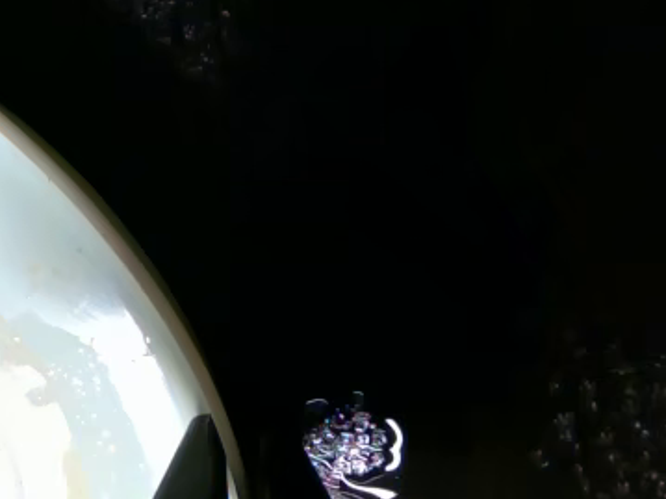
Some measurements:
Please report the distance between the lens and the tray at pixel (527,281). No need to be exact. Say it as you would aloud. nine centimetres
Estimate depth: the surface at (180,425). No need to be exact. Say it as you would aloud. ten centimetres
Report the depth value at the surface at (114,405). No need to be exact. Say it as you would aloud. nine centimetres
